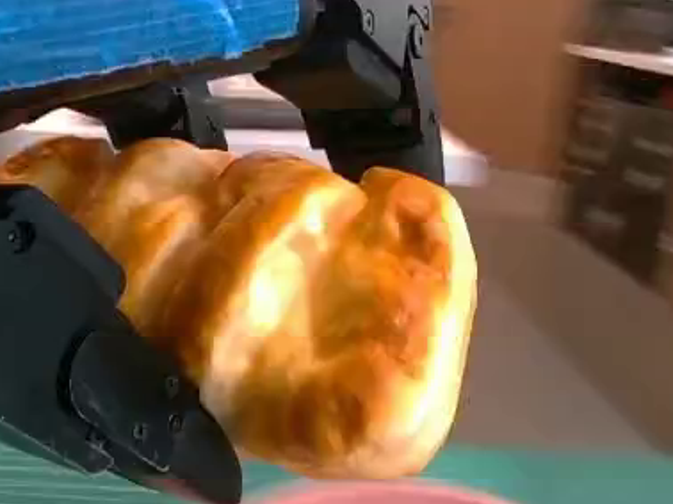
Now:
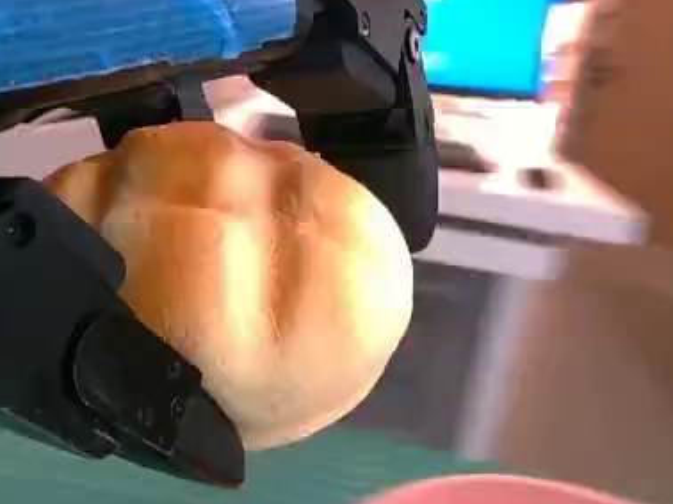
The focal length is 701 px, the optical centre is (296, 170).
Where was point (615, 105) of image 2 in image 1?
[449, 41]
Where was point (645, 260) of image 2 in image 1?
[490, 184]
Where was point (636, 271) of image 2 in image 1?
[483, 195]
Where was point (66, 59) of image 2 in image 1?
on the gripper
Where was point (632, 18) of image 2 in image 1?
out of view
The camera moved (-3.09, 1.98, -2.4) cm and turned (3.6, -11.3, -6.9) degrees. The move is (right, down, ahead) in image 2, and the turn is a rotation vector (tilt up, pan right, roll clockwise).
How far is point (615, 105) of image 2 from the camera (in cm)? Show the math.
Match in image 1: (449, 41)
Lens distortion: small
Without the rotation = (449, 41) rotated by (-3.6, 11.3, 6.9) degrees = (613, 108)
Parallax in y = 108 − 105 = 3 px, too small to triangulate
Depth by eye ≈ 377.1 cm
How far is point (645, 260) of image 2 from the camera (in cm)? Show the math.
Match in image 1: (490, 184)
Lens distortion: small
Without the rotation = (490, 184) rotated by (-3.6, 11.3, 6.9) degrees = (644, 265)
Parallax in y = 265 − 260 = 5 px, too small to triangulate
Depth by eye ≈ 354.2 cm
